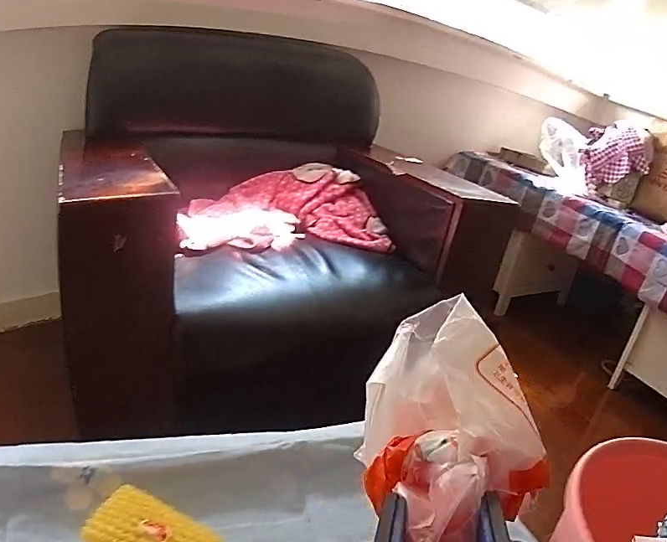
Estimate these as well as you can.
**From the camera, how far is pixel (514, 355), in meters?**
~1.557 meters

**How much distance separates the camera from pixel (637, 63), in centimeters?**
~193.6 centimeters

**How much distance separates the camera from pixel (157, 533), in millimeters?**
~257 millimeters

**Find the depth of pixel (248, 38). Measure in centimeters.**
~127.1 centimeters

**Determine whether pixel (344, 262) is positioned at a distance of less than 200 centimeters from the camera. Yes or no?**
yes

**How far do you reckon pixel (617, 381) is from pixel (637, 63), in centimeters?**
~149.9 centimeters

